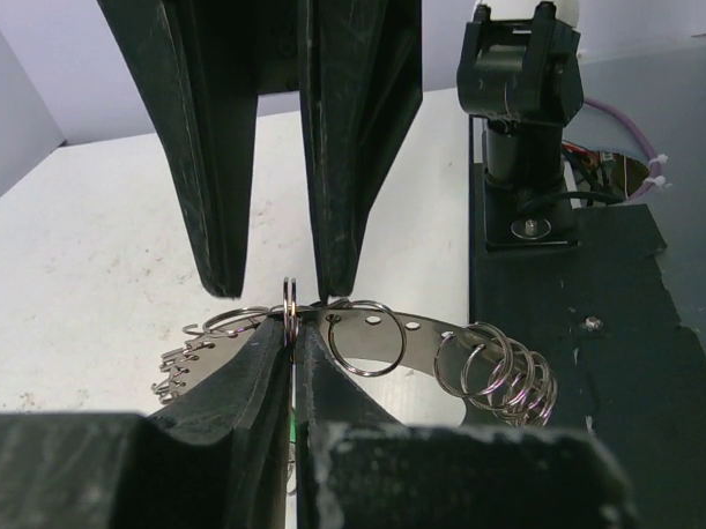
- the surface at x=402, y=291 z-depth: 16.0 inches.
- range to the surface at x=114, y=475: 1.2 inches.
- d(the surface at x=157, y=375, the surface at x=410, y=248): 9.4 inches.
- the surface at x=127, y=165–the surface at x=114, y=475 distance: 30.5 inches.
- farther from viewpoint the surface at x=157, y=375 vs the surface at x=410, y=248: The surface at x=410, y=248.
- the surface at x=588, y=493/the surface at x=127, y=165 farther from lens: The surface at x=127, y=165.
